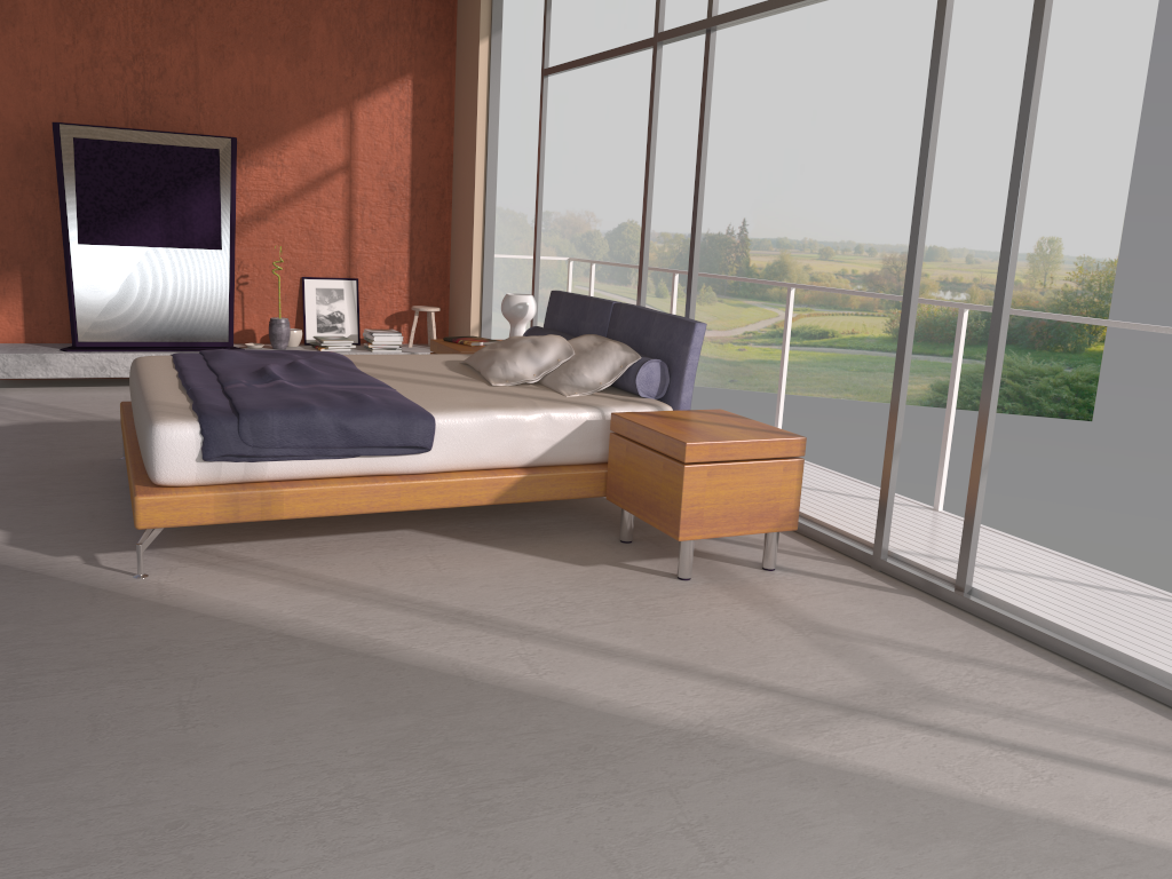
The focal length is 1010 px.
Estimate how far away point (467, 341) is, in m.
6.58
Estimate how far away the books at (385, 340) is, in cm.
832.0
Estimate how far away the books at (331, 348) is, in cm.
817.9
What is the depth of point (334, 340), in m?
8.16
